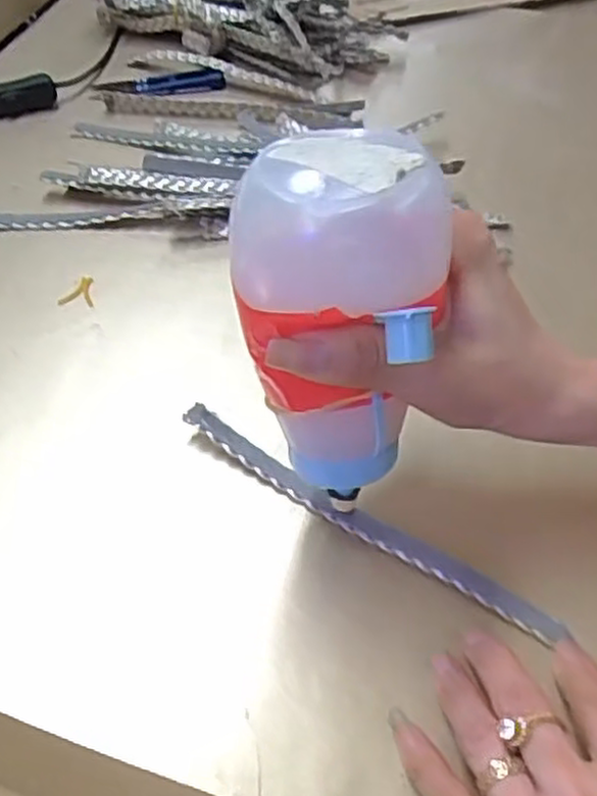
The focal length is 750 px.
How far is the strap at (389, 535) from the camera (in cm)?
33.5
